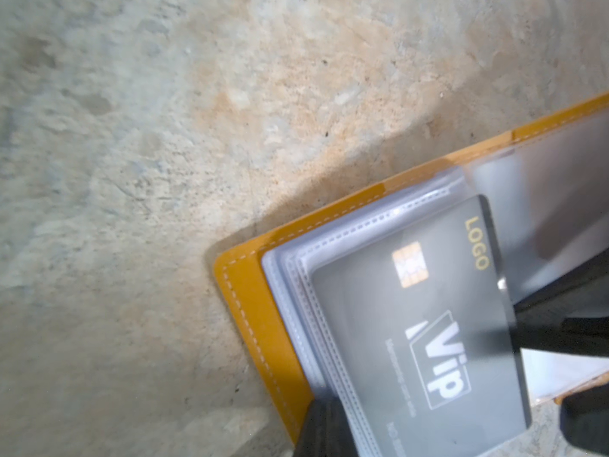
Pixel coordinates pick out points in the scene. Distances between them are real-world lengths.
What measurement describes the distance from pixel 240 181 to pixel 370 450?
0.088 metres

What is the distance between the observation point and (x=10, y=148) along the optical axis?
70 mm

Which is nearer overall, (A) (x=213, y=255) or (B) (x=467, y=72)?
(A) (x=213, y=255)

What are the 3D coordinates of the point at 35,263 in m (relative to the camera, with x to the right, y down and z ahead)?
(-0.062, 0.008, 0.071)

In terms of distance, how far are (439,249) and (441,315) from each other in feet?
0.062

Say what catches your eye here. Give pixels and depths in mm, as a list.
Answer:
- grey card (417, 332): 82 mm

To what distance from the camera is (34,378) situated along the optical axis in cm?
7.0

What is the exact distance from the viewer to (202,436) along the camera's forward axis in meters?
0.083

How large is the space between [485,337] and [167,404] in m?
0.096

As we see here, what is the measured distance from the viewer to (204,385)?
8.4 centimetres

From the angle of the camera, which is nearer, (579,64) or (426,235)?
(426,235)

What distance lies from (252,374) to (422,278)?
5.9 cm

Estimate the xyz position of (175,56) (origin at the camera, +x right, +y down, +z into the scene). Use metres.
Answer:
(-0.034, -0.042, 0.082)

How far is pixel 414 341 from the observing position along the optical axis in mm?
82

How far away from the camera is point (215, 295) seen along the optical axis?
0.279ft

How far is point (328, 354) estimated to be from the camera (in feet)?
0.264

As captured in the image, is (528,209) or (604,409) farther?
(528,209)

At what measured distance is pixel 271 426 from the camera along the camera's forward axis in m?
0.091
